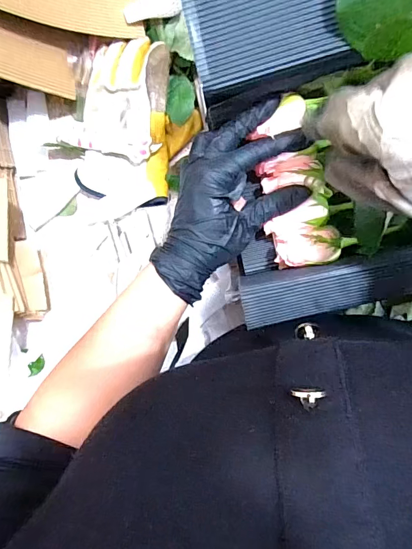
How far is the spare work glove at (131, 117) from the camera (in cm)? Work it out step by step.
Opposite edges: (143, 37), (121, 215)
Actual span ≈ 20.8 cm
Apparent span = √((143 - 121)² + (215 - 37)²) = 179 px
Focal length ≈ 390 px
Distance from the camera = focal length × actual span / apparent span = 390 × 20.8 / 179 = 45.3 cm
